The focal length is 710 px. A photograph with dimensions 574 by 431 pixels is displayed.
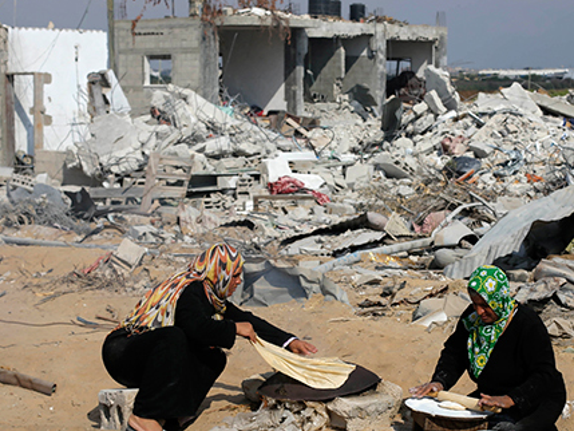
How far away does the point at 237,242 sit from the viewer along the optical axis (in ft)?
33.6

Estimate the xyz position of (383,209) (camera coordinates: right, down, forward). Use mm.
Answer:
(1652, -104, 12153)

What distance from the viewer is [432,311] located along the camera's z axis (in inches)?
262

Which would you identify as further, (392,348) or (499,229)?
(499,229)

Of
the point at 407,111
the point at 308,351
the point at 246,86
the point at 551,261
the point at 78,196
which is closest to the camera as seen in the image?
the point at 308,351

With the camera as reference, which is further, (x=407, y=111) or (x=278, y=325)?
(x=407, y=111)

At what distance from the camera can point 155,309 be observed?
421 cm

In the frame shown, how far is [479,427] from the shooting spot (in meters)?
3.75

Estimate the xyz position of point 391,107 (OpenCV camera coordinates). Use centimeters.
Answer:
(291, -300, 1977)

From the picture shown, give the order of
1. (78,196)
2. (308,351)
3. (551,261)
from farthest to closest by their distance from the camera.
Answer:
1. (78,196)
2. (551,261)
3. (308,351)

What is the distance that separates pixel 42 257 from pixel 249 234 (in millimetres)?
3059

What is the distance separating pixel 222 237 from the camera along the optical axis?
10960mm

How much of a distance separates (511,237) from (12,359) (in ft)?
17.9

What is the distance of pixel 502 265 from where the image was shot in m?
8.60

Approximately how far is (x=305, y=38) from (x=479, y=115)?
23.6ft

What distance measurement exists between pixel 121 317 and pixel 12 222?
4.99m

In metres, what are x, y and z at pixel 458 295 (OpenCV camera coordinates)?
(1.69, 0.79, 6.95)

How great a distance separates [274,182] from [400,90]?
12.4 metres

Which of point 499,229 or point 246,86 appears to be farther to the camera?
point 246,86

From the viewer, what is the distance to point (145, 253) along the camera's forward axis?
30.5 ft

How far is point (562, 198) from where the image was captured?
8.81m

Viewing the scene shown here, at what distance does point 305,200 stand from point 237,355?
705 centimetres

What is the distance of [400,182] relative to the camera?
14429 mm
